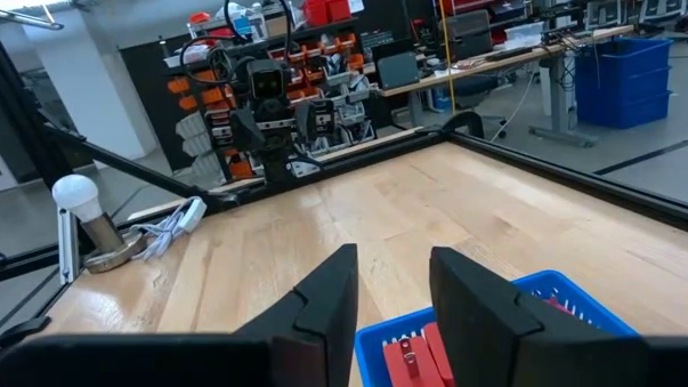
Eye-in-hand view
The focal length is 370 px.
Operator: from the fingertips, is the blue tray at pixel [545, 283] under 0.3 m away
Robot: Yes.
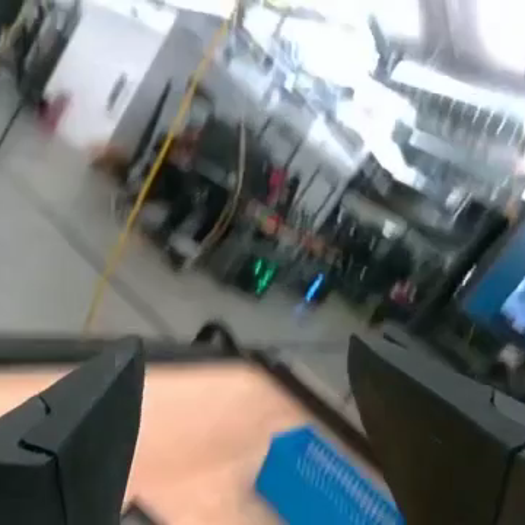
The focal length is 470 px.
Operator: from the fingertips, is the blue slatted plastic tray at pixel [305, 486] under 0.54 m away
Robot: Yes.
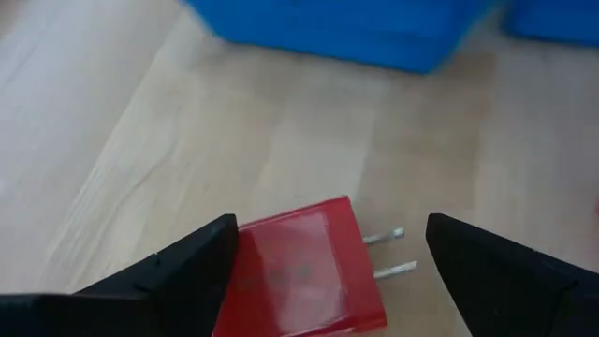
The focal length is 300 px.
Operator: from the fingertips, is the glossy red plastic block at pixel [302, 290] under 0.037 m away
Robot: Yes.
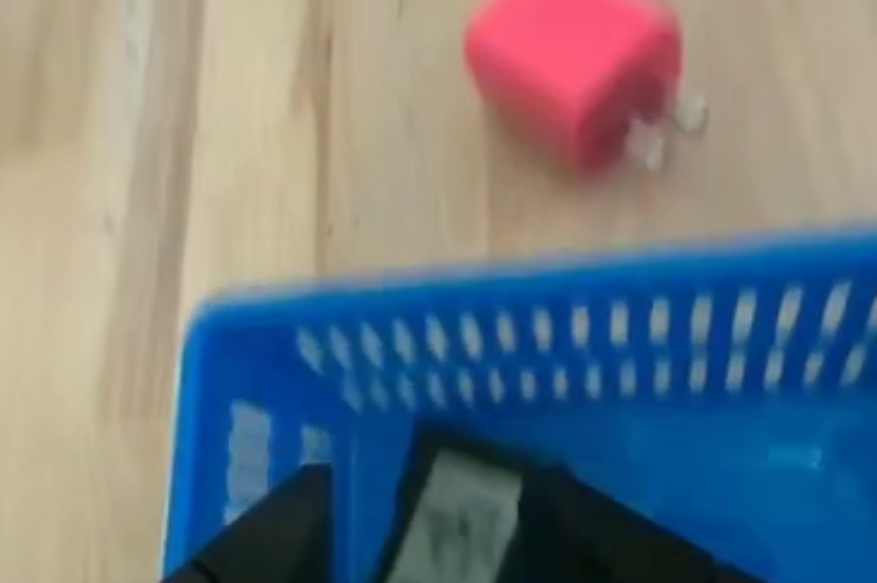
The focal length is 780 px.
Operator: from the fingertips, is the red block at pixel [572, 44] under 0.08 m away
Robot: No.
